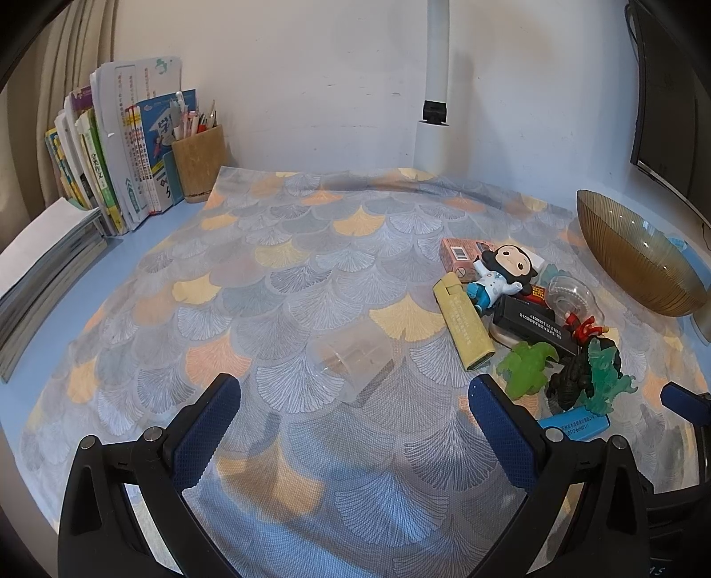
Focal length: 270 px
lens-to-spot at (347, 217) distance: 0.306 m
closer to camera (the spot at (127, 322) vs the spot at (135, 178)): the spot at (127, 322)
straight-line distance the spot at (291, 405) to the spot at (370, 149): 0.401 m
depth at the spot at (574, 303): 0.160 m
